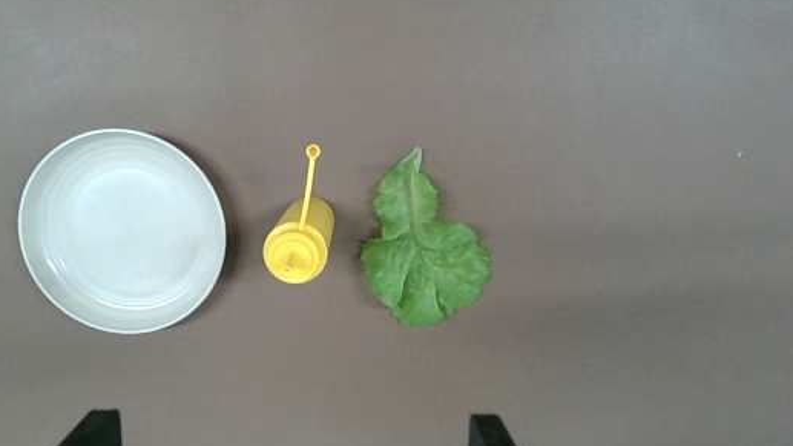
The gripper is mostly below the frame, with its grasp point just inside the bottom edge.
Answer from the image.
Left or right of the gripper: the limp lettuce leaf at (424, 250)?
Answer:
right
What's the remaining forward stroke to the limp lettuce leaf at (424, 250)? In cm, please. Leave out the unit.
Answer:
40.5
